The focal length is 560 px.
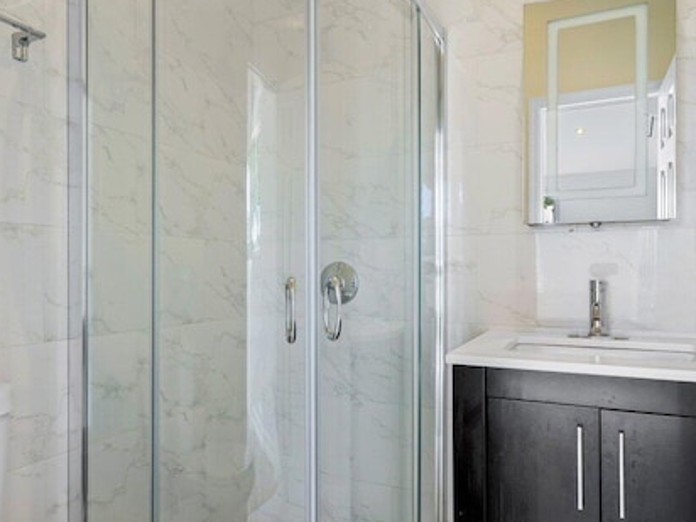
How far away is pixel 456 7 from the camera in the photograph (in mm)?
2049

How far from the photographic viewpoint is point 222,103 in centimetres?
165

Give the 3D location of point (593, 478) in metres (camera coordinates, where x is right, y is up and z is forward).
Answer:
(0.55, -0.49, 1.25)

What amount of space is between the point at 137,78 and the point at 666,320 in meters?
1.70

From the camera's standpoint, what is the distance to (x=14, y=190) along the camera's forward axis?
140cm

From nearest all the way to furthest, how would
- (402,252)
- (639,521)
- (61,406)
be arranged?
(639,521)
(61,406)
(402,252)

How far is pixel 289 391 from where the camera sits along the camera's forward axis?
155 cm

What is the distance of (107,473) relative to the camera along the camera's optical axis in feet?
5.09

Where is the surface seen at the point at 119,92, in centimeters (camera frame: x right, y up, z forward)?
(-65, 47, 161)

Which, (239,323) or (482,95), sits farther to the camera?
(482,95)

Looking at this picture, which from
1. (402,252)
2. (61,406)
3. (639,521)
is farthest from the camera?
(402,252)

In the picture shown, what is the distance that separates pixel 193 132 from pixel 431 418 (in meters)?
1.22

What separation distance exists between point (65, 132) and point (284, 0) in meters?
0.70

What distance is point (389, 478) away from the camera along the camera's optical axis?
1780mm

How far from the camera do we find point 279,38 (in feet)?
5.24

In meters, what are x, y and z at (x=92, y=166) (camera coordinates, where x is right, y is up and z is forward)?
(-0.72, 0.26, 1.58)

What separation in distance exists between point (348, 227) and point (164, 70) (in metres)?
0.69

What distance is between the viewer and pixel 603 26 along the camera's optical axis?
1802 mm

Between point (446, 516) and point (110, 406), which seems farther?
point (446, 516)

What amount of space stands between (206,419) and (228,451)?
0.37 ft

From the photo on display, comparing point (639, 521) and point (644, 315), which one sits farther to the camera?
point (644, 315)

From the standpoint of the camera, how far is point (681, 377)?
119 cm

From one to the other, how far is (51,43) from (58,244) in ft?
1.75
